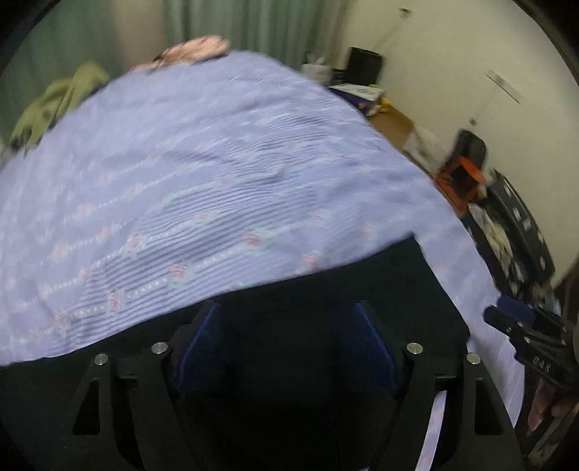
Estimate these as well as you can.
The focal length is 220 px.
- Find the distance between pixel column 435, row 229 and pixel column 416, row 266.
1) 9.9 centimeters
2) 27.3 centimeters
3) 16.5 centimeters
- 1) 9.9 centimeters
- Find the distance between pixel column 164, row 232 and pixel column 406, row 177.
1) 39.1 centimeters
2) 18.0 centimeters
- 1) 39.1 centimeters
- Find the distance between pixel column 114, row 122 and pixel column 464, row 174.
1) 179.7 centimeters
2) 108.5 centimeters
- 1) 179.7 centimeters
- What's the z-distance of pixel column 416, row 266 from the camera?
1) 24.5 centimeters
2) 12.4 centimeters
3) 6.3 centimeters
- 1) 24.5 centimeters
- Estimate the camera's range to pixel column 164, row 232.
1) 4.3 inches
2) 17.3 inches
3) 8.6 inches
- 3) 8.6 inches
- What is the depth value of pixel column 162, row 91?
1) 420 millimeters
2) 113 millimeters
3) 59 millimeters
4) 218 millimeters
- 1) 420 millimeters
